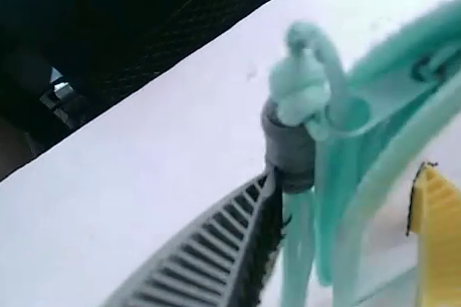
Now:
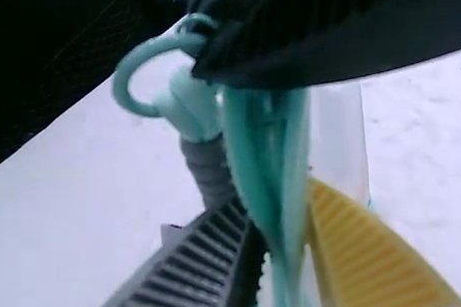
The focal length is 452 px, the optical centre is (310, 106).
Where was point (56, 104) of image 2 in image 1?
[177, 51]
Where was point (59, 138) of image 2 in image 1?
[181, 83]
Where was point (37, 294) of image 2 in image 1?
[151, 219]
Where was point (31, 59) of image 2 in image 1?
[160, 7]
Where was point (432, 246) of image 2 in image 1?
out of view
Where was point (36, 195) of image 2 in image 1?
[158, 130]
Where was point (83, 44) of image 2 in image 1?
out of view
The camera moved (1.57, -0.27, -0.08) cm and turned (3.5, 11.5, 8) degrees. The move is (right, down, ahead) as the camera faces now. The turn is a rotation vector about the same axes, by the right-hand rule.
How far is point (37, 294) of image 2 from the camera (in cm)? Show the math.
Match in image 1: (151, 219)
Lens distortion: small
Without the rotation = (151, 219) rotated by (-3.5, -11.5, -8) degrees = (58, 292)
Shift in x = 58 - 37 = 21 px
Pixels from centre = 58 - 310 = -252 px
Depth = (focal length * move right - pixels from centre * move ahead) / shift = (452 * 1.57 - (-252) * (-0.08)) / 21 = (709.64 - 20.16) / 21 = 689.48 / 21 = 32.8 cm
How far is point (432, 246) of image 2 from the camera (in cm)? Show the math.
Match in image 1: out of view, so can't triangulate
Estimated depth ≈ 27.6 cm
